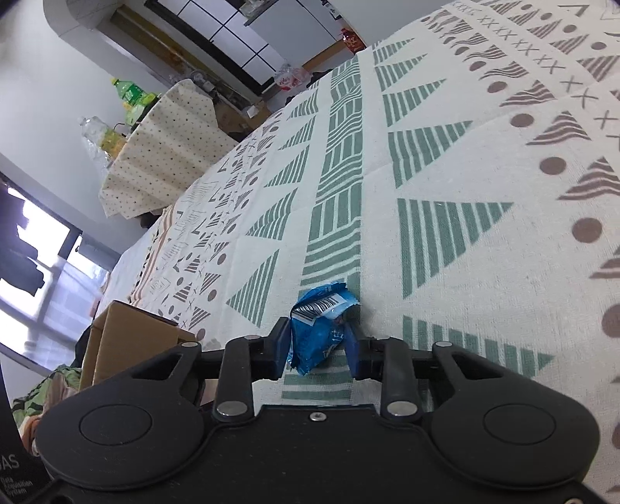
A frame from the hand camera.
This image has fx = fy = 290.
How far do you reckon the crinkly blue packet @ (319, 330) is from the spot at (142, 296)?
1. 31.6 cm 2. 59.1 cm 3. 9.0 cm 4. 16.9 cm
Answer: 2
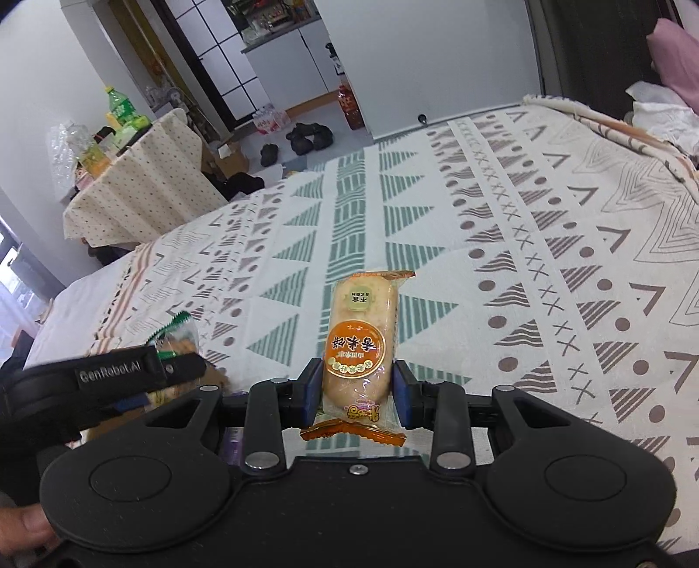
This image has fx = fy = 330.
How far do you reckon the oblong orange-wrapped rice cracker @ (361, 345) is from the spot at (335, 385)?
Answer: 1.9 cm
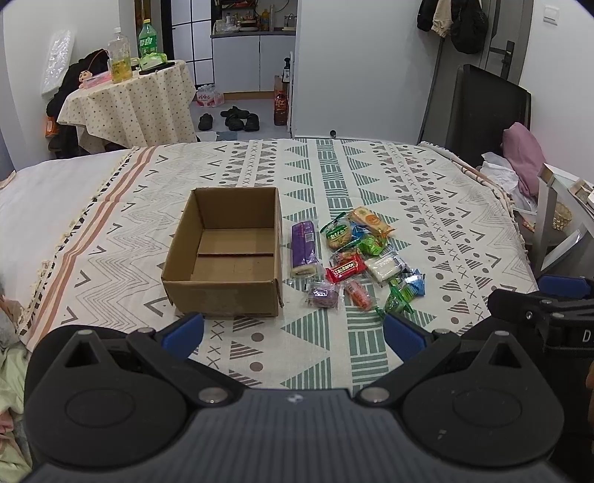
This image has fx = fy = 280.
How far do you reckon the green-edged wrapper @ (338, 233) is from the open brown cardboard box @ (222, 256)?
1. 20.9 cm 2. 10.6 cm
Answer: 1
